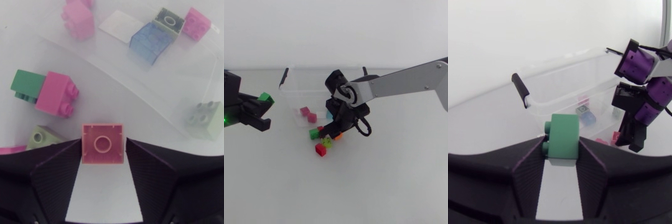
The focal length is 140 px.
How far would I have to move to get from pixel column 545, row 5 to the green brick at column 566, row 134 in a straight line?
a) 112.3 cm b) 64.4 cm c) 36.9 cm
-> b
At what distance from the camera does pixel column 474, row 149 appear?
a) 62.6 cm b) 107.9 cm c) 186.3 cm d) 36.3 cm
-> d
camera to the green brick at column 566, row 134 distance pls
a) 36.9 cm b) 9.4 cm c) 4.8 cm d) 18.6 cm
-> b
